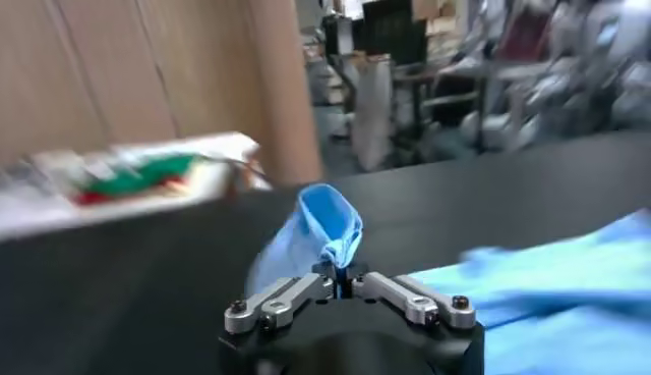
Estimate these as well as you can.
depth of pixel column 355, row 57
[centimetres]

Looks like 300.5 cm.

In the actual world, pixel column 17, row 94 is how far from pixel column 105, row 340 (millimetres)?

Roughly 1919 mm.

